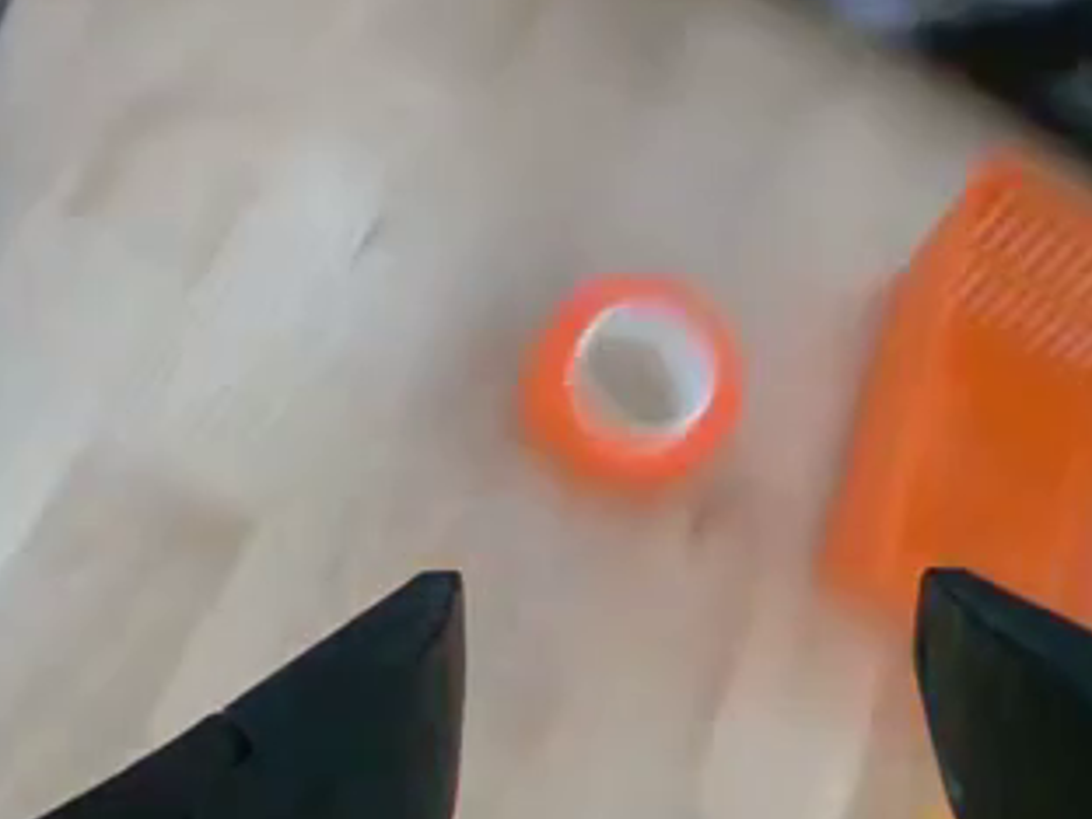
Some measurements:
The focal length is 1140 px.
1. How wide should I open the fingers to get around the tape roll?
approximately 0.064 meters
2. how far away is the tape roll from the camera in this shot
approximately 0.333 meters
